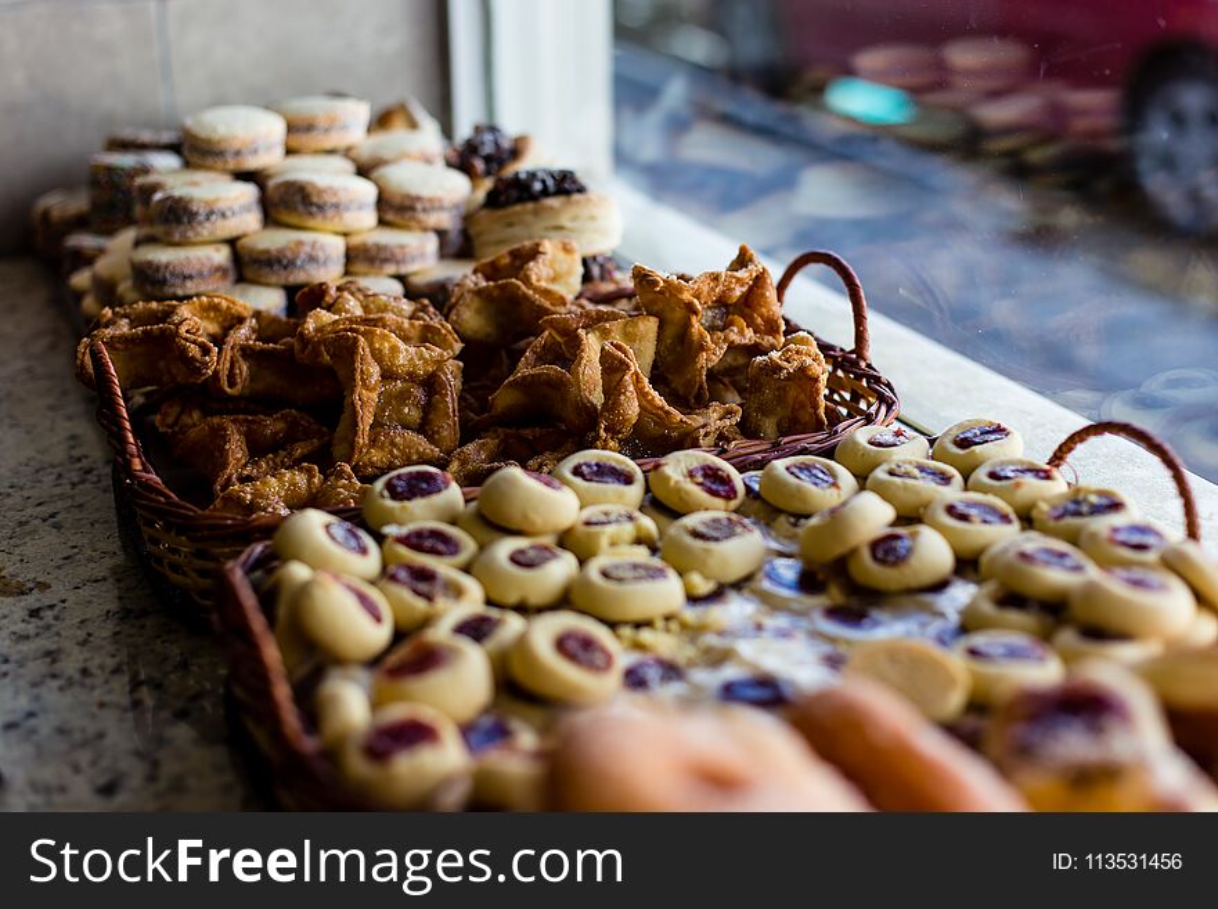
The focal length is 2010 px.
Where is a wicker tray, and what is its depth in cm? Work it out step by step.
Position in the image: (292, 727)
Edge pixels: (237, 699), (1178, 464)
Size in the image = √((1178 − 237)² + (699 − 464)²) = 970 px
Real size ≈ 33.2 cm
Depth = focal length × real size ÷ size in the image = 2010 × 33.2 ÷ 970 = 68.8 cm
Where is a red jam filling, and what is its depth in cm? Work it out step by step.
Position in the image: (1006, 649)
Edge pixels: (965, 648), (1044, 649)
Size in the image = √((1044 − 965)² + (649 − 648)²) = 79 px
Real size ≈ 2.7 cm
Depth = focal length × real size ÷ size in the image = 2010 × 2.7 ÷ 79 = 68.7 cm
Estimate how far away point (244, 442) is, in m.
0.931
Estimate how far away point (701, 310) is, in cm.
95.8
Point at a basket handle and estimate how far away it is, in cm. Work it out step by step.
Position in the image: (1149, 447)
Edge pixels: (1077, 429), (1196, 500)
Size in the image = √((1196 − 1077)² + (500 − 429)²) = 139 px
Real size ≈ 5.5 cm
Depth = focal length × real size ÷ size in the image = 2010 × 5.5 ÷ 139 = 79.5 cm
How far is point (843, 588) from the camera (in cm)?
77.1
